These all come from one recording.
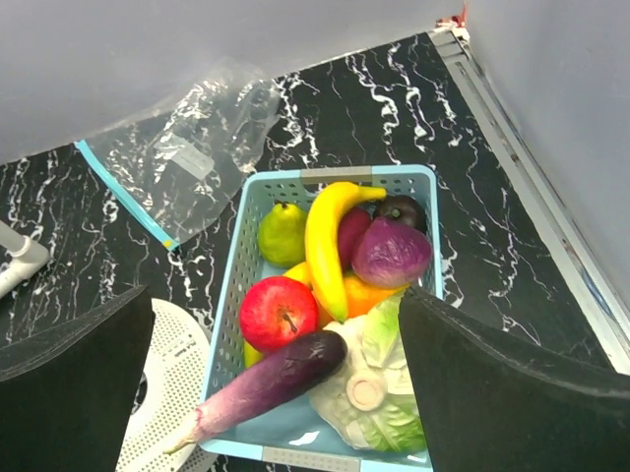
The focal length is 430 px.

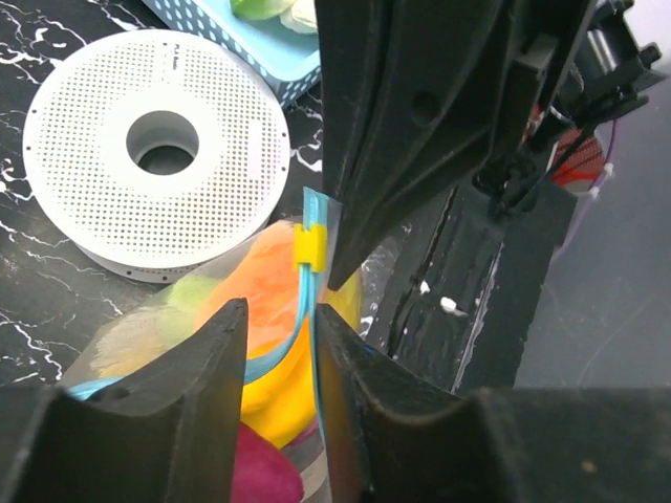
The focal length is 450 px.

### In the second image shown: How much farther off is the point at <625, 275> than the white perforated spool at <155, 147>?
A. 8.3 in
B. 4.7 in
B

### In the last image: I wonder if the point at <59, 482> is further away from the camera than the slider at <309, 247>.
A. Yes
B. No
B

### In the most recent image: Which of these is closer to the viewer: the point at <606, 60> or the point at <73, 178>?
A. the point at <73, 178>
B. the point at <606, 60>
A

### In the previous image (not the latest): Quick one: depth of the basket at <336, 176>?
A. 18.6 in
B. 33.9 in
A

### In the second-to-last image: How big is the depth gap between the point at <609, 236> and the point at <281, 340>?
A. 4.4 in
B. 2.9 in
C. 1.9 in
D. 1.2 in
B

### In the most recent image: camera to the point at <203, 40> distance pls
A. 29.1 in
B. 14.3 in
B

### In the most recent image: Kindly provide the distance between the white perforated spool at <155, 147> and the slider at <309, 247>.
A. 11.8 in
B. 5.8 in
A

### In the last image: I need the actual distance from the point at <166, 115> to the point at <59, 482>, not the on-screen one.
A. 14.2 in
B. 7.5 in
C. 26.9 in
A

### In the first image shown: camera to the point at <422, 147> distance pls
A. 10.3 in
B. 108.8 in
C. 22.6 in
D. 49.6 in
C

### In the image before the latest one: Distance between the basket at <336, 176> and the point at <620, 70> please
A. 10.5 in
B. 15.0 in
A

